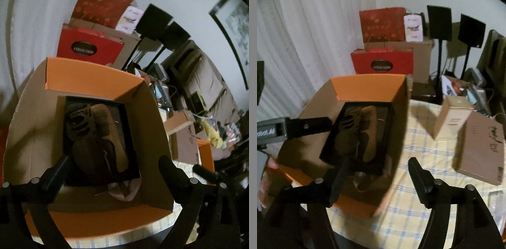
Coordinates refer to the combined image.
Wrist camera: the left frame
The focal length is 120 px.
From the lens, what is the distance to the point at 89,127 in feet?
0.749

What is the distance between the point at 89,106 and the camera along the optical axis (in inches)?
9.75

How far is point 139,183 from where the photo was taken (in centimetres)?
23.9

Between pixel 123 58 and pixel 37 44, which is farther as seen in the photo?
pixel 123 58

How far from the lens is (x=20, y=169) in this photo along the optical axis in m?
0.117

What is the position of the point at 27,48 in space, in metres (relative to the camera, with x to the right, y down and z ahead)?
(-0.180, -0.145, 0.130)

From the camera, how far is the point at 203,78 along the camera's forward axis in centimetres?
81.2

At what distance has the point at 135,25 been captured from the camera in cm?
45.0

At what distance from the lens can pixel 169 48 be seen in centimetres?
72.6

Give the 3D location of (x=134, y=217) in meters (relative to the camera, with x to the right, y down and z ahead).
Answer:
(0.021, 0.158, 0.155)

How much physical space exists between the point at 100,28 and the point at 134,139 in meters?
0.509

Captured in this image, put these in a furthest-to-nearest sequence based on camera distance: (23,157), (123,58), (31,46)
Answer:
(123,58) > (31,46) > (23,157)

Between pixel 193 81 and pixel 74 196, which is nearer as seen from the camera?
pixel 74 196

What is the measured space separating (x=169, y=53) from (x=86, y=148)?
1146 mm

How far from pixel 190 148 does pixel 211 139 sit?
0.943 m

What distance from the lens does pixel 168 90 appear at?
0.843 m

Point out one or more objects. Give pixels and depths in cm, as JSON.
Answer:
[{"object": "dark carved comb", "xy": [79, 122], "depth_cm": 22.0}, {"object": "tan wooden comb", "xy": [109, 126], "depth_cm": 25.3}, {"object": "open orange cardboard box", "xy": [153, 122], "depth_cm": 25.1}, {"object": "black tray", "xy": [130, 137], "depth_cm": 25.8}]

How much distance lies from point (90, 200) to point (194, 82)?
1.044m
